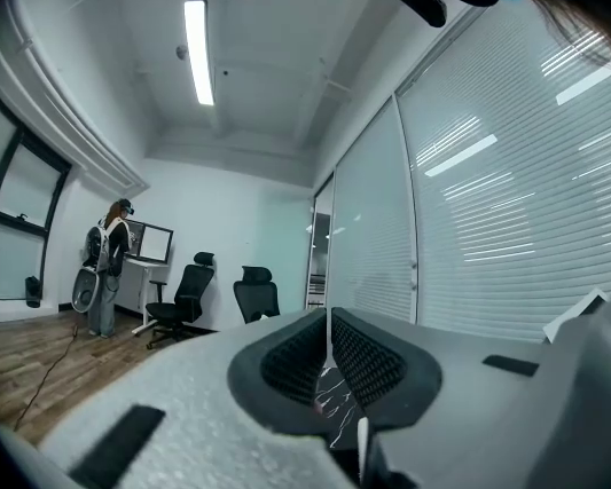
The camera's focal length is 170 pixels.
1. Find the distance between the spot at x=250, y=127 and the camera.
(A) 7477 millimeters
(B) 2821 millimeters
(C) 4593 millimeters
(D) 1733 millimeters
B
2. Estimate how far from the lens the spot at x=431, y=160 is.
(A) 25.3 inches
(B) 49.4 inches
A
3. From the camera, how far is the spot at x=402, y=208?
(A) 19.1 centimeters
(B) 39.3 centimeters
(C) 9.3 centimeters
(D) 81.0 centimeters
D
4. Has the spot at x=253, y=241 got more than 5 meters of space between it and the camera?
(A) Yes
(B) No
B
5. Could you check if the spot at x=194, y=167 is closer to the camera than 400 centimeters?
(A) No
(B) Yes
B
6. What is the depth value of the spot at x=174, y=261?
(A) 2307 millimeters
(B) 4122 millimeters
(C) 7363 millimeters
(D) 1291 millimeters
A
